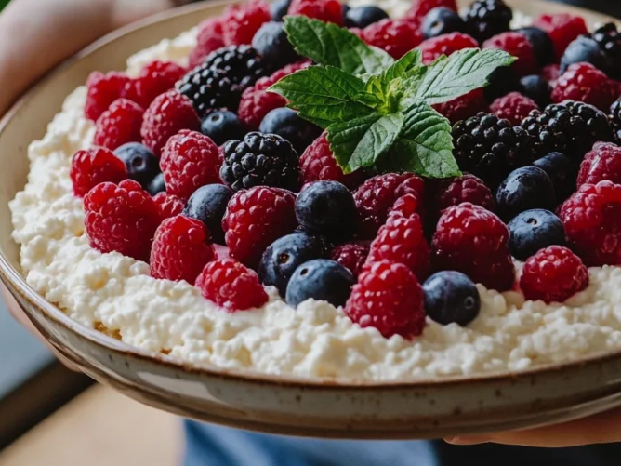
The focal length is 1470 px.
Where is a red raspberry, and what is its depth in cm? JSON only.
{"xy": [474, 246], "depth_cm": 40.6}
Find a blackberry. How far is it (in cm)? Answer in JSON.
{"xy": [567, 129], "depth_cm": 44.8}
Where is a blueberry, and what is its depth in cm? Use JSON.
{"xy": [289, 259], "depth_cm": 40.9}
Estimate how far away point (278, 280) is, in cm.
41.0
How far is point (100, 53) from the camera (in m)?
0.53
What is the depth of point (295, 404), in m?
0.38
